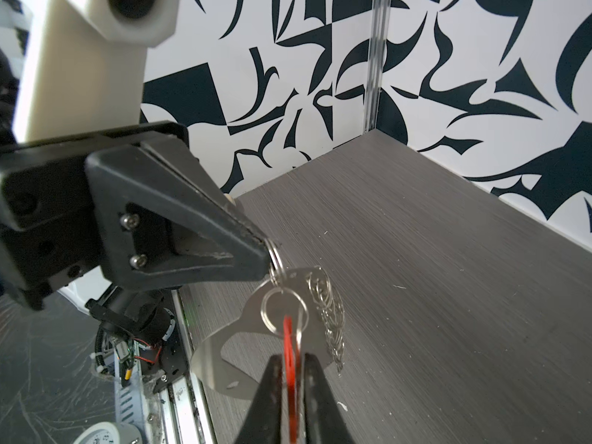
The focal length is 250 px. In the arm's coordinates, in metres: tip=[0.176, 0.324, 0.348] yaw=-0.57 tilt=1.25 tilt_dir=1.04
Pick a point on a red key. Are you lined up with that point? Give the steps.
Red key: pixel (289, 346)
Where the gripper would land if it went straight down: (291, 366)
Error right in the picture ≈ 0.001 m
Error up in the picture ≈ 0.004 m
Picture right, in the arm's axes = (cos(yaw), sin(yaw)) = (cos(-0.57), sin(-0.57)) = (0.842, -0.540)
Picture up, in the arm's axes = (-sin(yaw), cos(yaw)) = (0.540, 0.842)
Move = error right * picture right + error up * picture up = 0.001 * (0.842, -0.540) + 0.004 * (0.540, 0.842) = (0.003, 0.003) m
New position = tip + move = (0.176, 0.324) + (0.003, 0.003) = (0.179, 0.327) m
Distance to move = sqrt(0.003^2 + 0.003^2) = 0.004 m
Lined up (within 0.02 m)? 0.004 < 0.02, so yes
